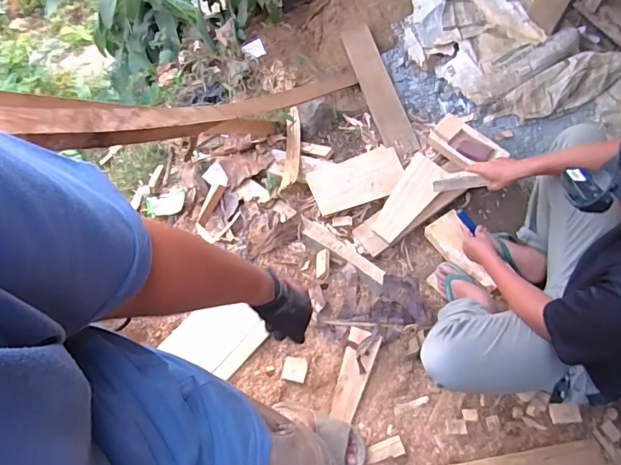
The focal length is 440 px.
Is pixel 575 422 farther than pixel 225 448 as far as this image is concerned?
Yes

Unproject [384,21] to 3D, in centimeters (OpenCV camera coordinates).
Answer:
(31.1, -88.7, 184.7)

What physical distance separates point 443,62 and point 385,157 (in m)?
0.456

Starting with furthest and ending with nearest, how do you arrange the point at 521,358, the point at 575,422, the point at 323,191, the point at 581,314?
the point at 323,191 > the point at 575,422 > the point at 521,358 > the point at 581,314

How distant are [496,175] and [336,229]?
56.4cm

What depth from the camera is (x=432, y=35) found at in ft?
5.472

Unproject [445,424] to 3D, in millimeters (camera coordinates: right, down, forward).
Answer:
(376, 534, 1220)

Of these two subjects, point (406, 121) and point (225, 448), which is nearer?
point (225, 448)

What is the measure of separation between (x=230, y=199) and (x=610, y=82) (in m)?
1.366

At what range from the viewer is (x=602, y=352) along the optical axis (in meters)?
0.853

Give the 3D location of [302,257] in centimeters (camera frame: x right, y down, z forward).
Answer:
(-2.9, 8.6, 151.4)

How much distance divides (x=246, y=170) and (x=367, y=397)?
948mm

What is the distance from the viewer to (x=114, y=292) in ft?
1.001

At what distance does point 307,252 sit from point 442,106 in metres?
0.774

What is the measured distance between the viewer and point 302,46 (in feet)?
6.763

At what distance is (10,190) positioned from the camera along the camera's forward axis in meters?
0.201

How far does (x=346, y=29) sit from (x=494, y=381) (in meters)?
1.490

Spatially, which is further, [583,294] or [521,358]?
[521,358]

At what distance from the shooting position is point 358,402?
125.3 cm

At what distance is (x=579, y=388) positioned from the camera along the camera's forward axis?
103.3cm

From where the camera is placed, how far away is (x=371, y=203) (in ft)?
5.063

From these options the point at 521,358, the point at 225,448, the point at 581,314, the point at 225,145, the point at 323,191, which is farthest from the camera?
the point at 225,145

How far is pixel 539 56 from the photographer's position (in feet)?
4.958
